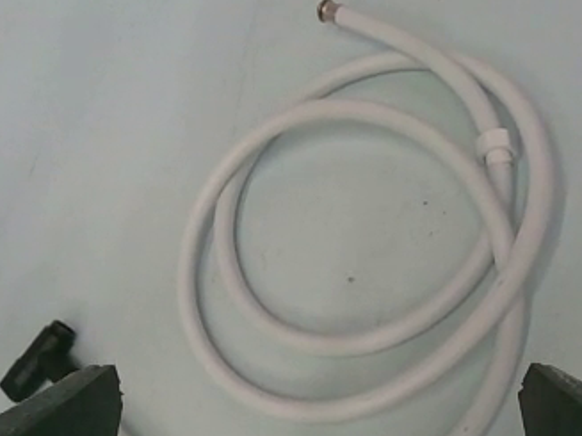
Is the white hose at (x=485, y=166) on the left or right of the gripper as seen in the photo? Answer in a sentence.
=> For alignment with the white hose at (x=485, y=166), the direction of travel is right.
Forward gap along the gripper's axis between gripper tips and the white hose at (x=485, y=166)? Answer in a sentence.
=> The remaining forward travel before the fingers are even with the white hose at (x=485, y=166) is 9.8 inches.
